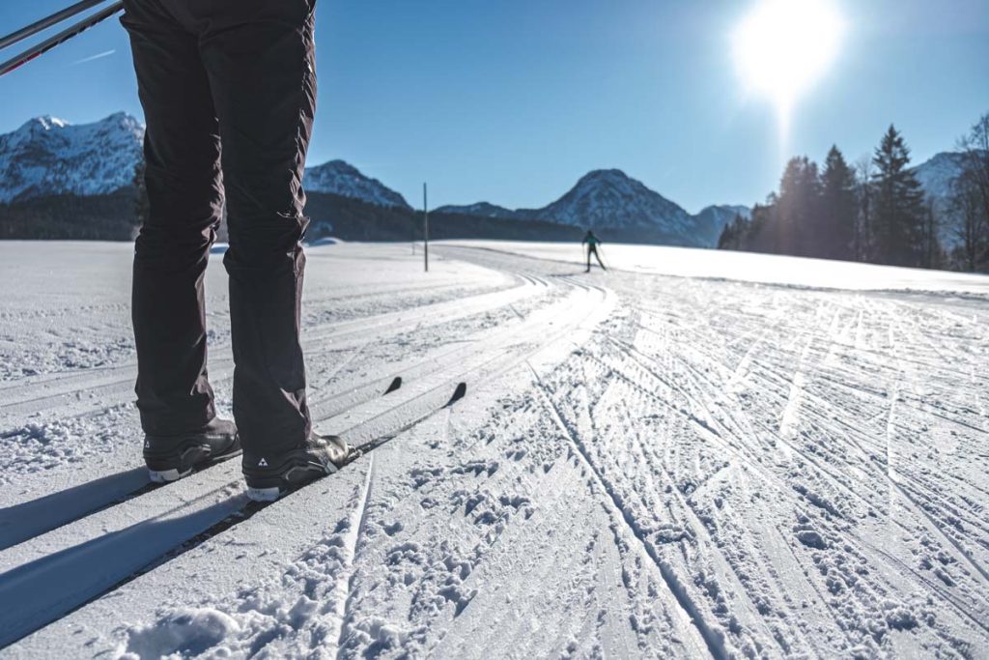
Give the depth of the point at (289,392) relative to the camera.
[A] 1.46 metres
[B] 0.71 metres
[A] 1.46 metres
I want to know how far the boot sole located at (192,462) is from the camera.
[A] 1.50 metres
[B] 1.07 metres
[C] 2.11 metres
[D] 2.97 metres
[A] 1.50 metres
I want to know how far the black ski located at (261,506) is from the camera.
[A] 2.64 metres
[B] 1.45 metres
[B] 1.45 metres
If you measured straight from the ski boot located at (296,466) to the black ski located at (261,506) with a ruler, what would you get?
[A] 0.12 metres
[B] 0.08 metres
[A] 0.12 metres
